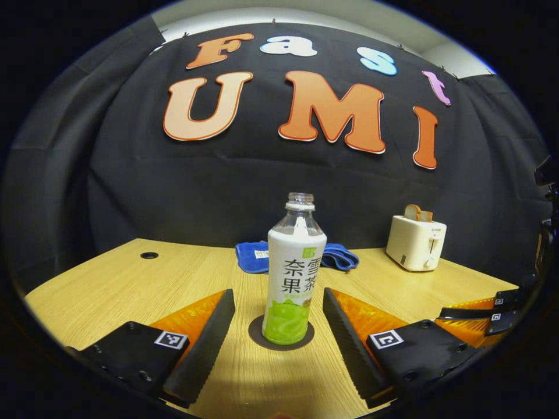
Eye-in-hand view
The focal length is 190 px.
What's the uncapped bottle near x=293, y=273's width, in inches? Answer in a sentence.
The breadth of the uncapped bottle near x=293, y=273 is about 2.0 inches.
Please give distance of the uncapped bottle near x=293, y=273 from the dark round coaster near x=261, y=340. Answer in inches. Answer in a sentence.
The real-world distance between the uncapped bottle near x=293, y=273 and the dark round coaster near x=261, y=340 is approximately 5.7 inches.
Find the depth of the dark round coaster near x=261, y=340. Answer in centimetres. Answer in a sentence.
The dark round coaster near x=261, y=340 has a depth from the camera of 20.4 centimetres.
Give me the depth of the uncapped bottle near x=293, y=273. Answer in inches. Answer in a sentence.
The uncapped bottle near x=293, y=273 lies at roughly 6.8 inches from the camera.
